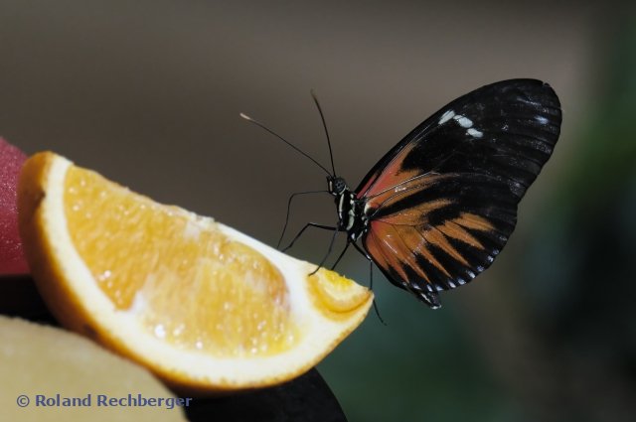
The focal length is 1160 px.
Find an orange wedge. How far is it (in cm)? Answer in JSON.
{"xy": [176, 283], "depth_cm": 21.5}
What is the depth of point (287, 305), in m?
0.228
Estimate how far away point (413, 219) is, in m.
0.320
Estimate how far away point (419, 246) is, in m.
0.321
